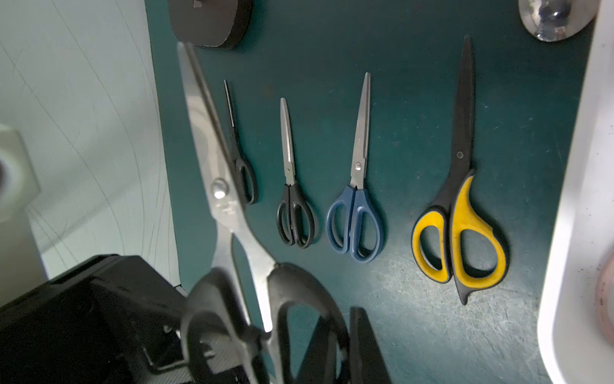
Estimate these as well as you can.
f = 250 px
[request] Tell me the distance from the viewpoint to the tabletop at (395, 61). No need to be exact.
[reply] 20 centimeters
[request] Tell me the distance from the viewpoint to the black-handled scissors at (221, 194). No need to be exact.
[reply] 10 centimeters
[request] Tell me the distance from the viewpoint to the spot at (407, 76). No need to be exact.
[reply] 20 centimeters
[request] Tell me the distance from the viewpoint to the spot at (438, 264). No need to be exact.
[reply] 20 centimeters
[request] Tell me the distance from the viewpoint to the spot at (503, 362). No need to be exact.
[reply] 18 centimeters
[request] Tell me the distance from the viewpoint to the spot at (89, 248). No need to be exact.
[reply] 62 centimeters
